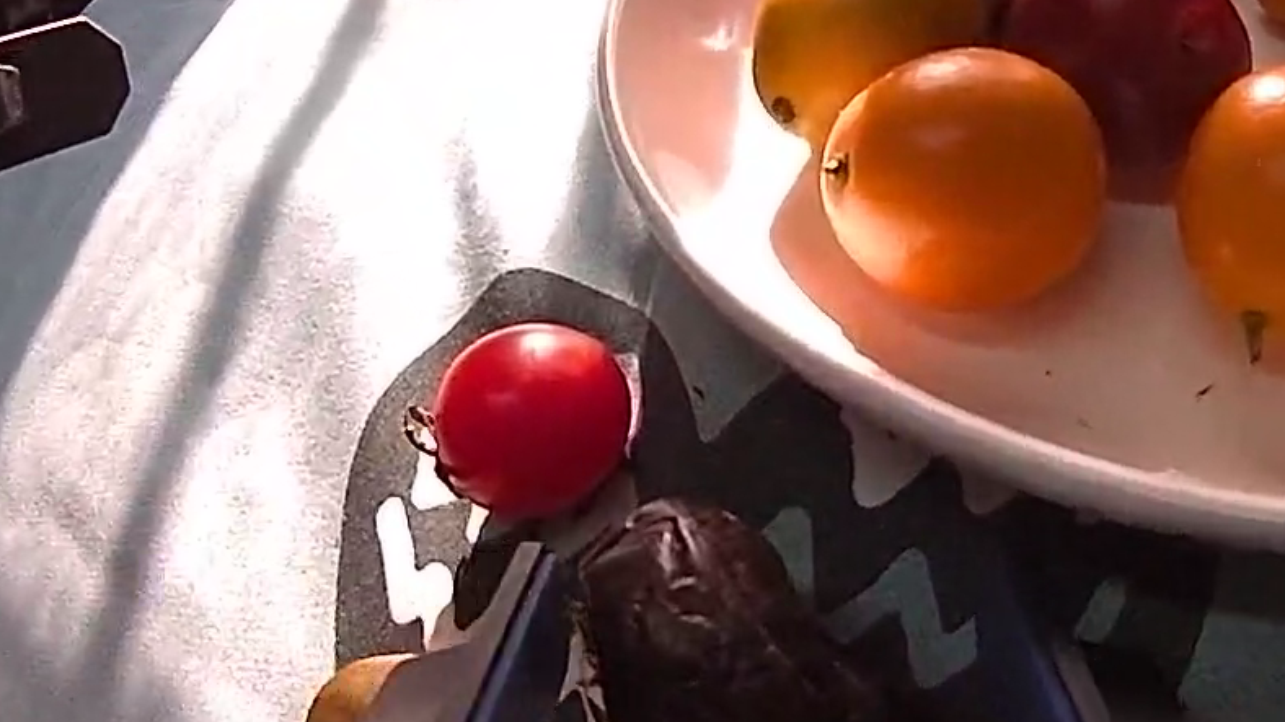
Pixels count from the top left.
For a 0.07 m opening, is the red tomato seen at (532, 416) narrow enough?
Yes

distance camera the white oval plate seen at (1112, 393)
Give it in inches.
5.3 in

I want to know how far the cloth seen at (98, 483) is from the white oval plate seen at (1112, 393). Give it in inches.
8.5 in

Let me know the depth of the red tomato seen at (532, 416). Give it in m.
0.148 m

